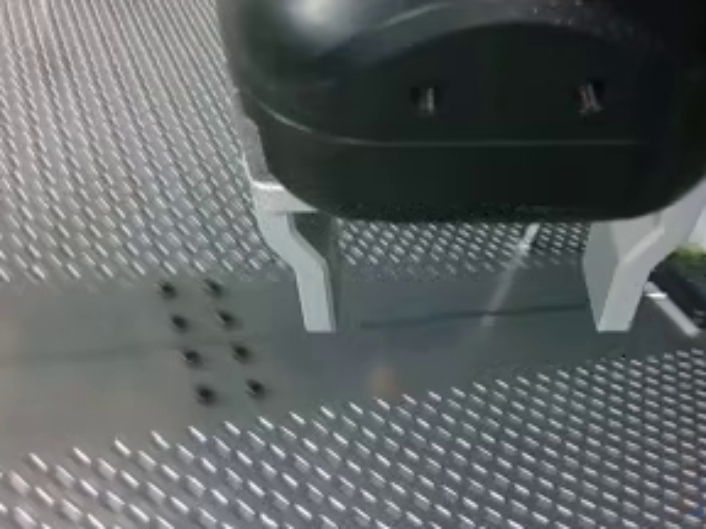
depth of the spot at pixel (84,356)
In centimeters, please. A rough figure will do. 44 cm
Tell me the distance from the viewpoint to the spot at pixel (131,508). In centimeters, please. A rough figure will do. 37 cm
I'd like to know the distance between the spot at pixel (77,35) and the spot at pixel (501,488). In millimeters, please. 574 mm
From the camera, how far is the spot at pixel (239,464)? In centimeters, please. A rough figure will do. 41 cm
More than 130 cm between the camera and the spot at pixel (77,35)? no
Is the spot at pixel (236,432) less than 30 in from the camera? yes
